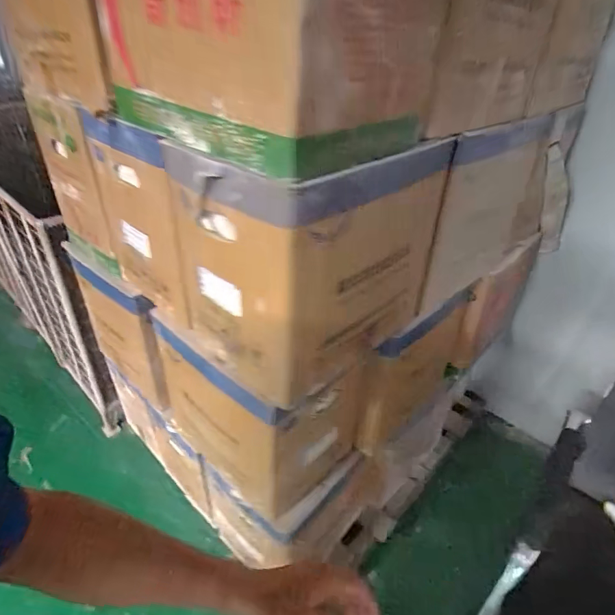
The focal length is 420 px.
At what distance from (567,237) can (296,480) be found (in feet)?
3.94

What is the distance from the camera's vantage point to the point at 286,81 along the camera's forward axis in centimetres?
46.8

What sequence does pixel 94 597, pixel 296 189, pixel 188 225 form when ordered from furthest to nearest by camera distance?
1. pixel 188 225
2. pixel 296 189
3. pixel 94 597

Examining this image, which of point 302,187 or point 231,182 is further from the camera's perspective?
point 231,182

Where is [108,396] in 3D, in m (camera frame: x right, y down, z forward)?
(-0.764, 0.343, 1.614)

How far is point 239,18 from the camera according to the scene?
44.8cm

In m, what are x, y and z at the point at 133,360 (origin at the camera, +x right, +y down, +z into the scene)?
(-0.488, 0.149, 1.178)

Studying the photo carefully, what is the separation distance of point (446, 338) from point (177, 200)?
2.636ft

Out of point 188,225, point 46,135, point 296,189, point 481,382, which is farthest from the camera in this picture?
point 481,382

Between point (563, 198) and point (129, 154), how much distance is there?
1.16m

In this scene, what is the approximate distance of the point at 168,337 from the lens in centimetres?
87.4

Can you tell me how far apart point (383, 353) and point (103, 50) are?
2.371 ft

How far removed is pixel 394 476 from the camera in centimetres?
128.7

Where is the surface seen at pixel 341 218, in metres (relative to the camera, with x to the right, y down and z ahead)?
(0.045, -0.119, 0.557)

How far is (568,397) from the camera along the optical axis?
60.16 inches

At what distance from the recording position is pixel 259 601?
41.4cm

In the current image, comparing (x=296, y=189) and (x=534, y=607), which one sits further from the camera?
(x=534, y=607)

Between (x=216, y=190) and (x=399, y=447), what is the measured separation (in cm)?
96.2

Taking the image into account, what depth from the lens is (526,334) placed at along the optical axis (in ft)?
5.16

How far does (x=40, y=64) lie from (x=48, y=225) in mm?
470

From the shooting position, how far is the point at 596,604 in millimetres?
995

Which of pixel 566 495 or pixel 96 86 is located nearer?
pixel 96 86

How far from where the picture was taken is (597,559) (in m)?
1.04
